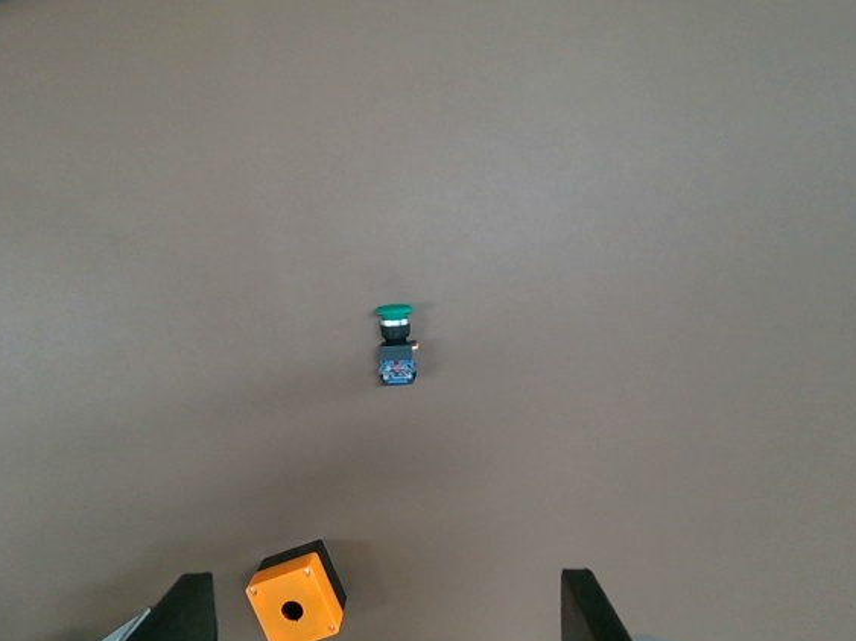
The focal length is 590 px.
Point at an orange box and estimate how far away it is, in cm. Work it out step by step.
Position in the image: (295, 596)
Endpoints: (254, 613), (338, 585)
Apparent size = √((338 - 254)² + (613 - 585)²) = 89 px
True size ≈ 8.7 cm
Distance from the camera = focal length × true size / apparent size = 590 × 8.7 / 89 = 57.7 cm
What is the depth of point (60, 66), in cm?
56.8
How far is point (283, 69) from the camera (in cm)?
56.6
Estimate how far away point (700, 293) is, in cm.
59.8
